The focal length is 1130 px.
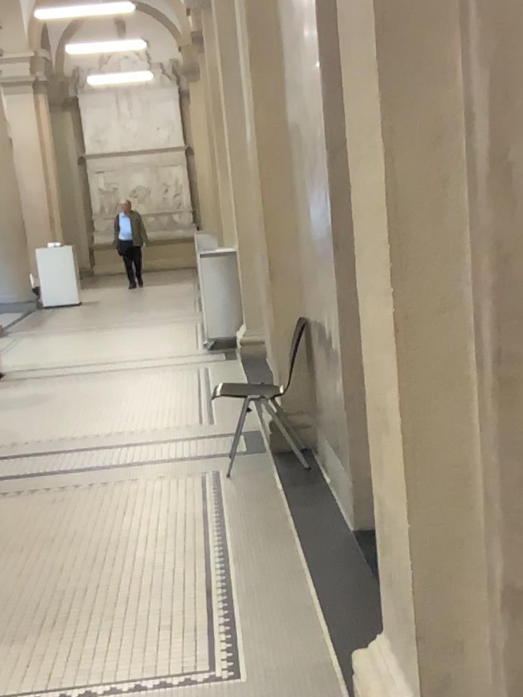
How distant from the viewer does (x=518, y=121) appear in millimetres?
2307

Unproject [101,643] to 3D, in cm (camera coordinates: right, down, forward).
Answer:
(-57, 105, 396)

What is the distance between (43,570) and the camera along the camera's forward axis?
4.81 metres

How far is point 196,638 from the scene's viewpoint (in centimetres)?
394

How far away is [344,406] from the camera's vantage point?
471 cm

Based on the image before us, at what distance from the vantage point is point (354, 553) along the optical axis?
14.7 feet

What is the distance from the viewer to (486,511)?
8.14ft

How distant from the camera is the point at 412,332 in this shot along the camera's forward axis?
250cm

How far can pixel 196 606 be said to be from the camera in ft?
13.9

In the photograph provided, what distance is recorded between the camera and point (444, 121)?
2.42m
